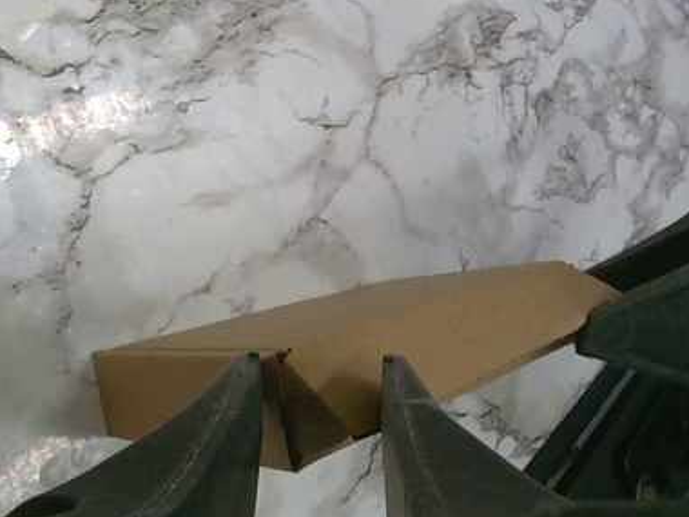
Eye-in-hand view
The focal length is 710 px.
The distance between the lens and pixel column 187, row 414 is 10.8 centimetres.
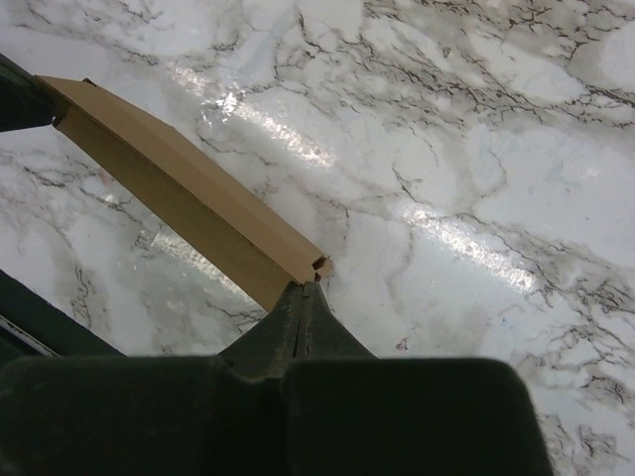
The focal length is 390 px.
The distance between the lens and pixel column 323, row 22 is 24.1 centimetres.
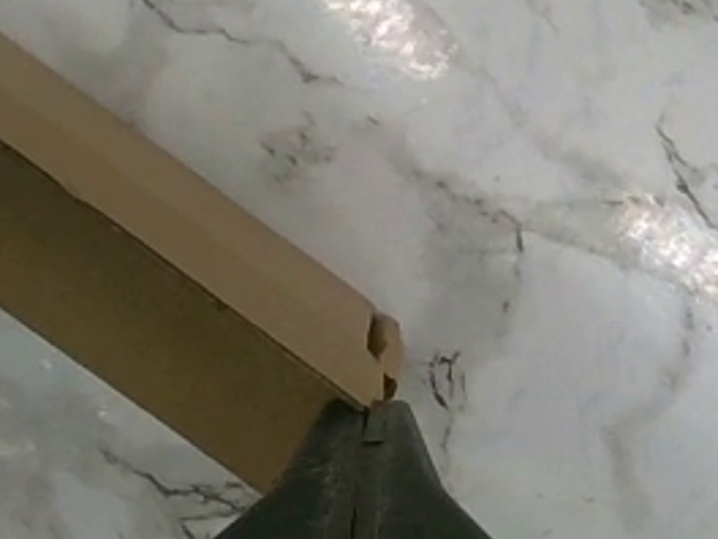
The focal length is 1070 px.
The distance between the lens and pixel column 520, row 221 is 23.8 centimetres.
